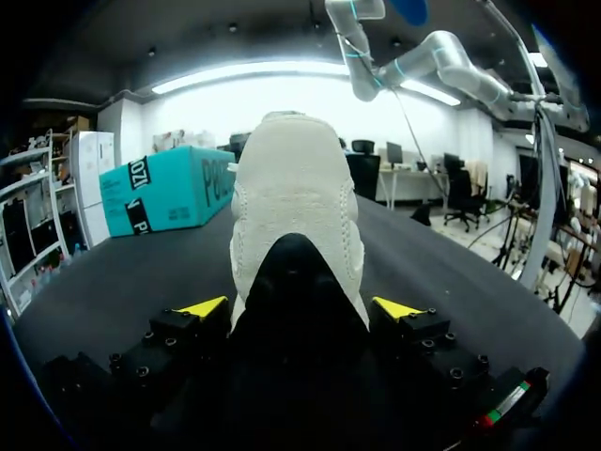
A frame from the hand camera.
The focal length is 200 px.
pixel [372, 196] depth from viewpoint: 2186 mm
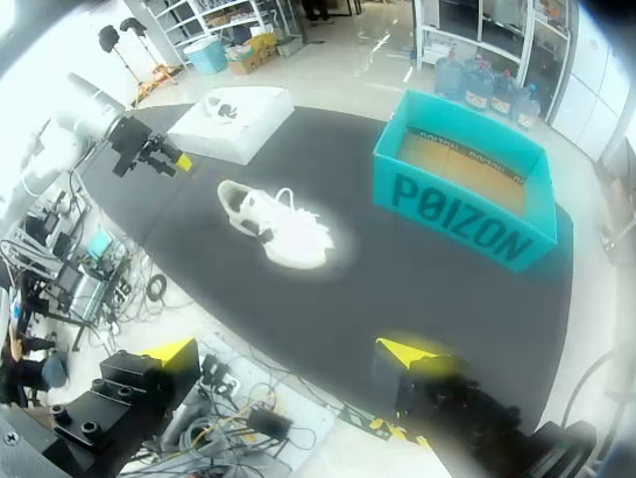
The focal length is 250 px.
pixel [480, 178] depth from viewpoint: 539 mm
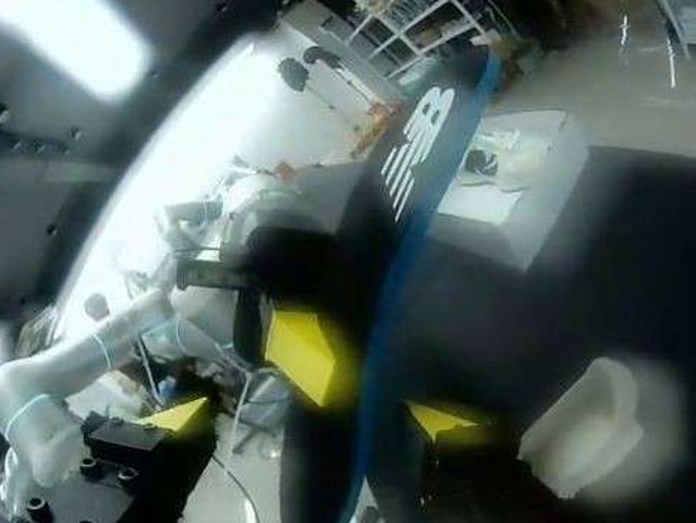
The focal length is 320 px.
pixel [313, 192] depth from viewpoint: 1995 mm
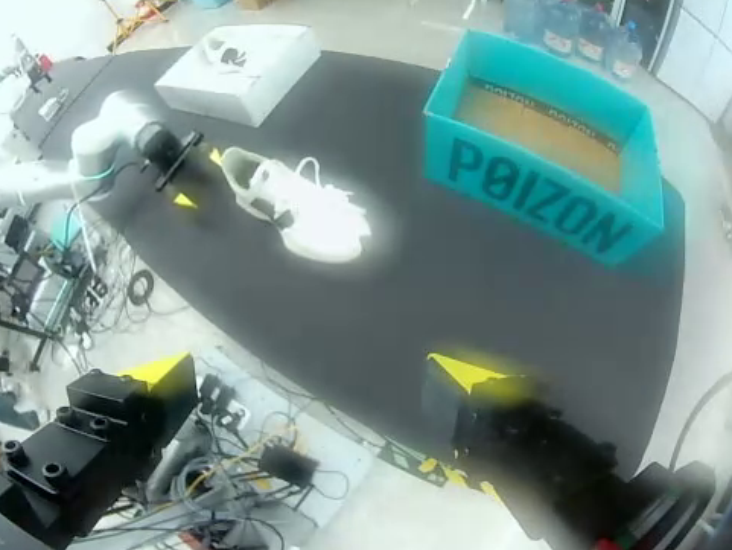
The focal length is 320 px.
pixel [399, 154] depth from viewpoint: 567 mm
